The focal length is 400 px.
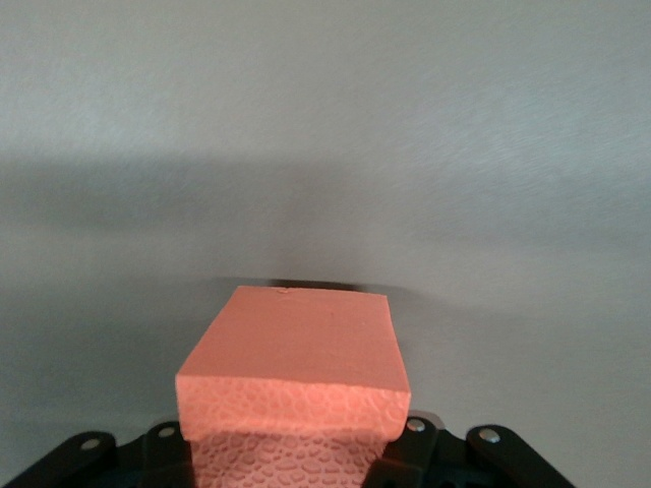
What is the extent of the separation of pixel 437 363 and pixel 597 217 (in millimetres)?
92

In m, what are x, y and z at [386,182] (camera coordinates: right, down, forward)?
(0.024, -0.026, 0.164)

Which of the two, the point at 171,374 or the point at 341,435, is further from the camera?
the point at 171,374

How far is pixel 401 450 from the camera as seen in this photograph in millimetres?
99

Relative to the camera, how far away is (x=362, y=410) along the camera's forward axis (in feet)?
0.324

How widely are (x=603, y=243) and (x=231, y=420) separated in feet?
0.529

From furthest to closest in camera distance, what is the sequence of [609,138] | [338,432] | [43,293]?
1. [43,293]
2. [609,138]
3. [338,432]

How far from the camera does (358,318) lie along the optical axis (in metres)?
0.135

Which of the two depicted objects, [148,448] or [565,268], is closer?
[148,448]

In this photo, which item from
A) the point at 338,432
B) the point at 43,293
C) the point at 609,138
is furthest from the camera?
the point at 43,293

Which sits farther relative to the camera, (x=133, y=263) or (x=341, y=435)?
(x=133, y=263)

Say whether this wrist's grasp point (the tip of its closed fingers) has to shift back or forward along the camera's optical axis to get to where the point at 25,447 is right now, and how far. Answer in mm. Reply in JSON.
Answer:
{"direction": "forward", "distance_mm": 31}

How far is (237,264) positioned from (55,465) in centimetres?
9.4

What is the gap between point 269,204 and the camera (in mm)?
168

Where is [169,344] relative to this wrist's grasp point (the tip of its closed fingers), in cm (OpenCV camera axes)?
(-6.3, -1.4, 1.7)

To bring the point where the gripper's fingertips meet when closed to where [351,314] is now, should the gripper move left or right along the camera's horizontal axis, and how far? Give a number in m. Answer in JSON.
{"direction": "right", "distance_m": 0.019}

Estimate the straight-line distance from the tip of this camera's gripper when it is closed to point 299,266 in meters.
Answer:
0.051

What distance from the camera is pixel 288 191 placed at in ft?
0.546

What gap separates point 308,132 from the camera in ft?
0.530

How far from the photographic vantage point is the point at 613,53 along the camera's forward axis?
0.150 m

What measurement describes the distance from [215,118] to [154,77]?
30 millimetres

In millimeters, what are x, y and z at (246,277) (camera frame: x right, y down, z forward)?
(-36, 14, 175)

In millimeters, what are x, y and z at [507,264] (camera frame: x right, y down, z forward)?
(77, 8, 168)

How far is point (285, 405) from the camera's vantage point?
0.322 ft

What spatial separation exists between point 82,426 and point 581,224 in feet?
0.810

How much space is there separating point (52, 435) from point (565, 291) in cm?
25.1

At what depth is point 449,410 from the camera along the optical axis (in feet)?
0.598
